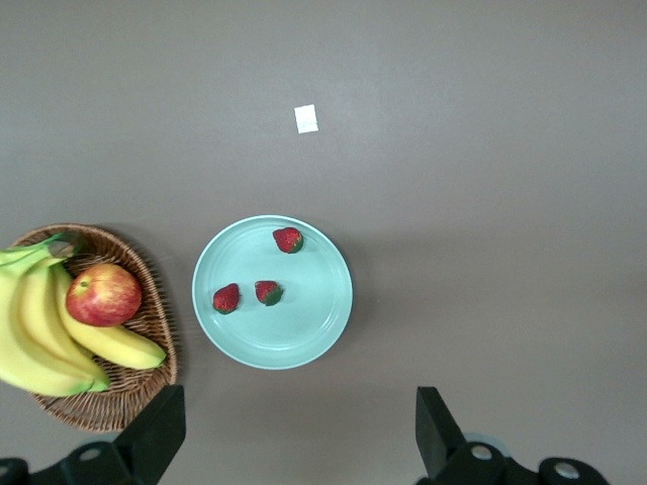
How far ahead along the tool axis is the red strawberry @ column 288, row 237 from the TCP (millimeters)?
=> Estimated 299mm.
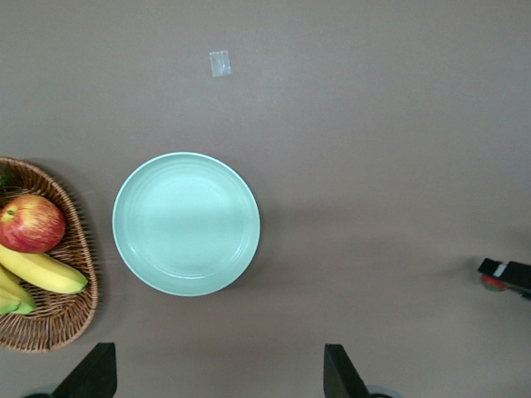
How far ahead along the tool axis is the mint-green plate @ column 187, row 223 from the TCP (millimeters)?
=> Estimated 331mm.
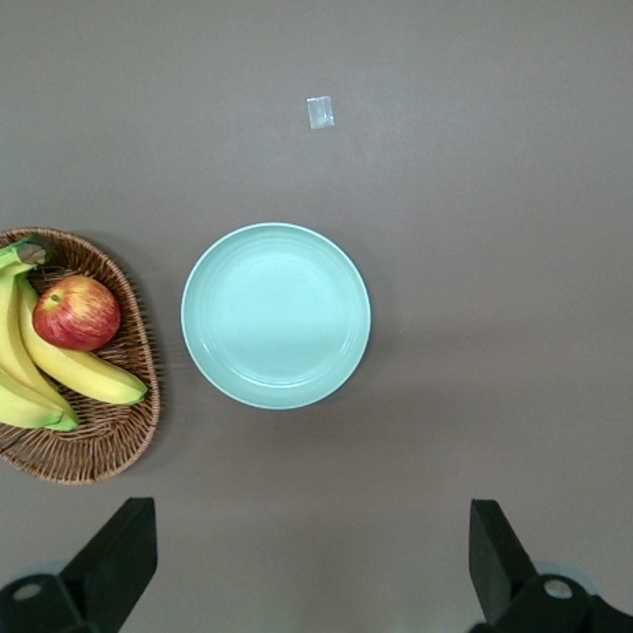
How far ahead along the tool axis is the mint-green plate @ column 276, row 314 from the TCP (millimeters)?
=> Estimated 414mm.
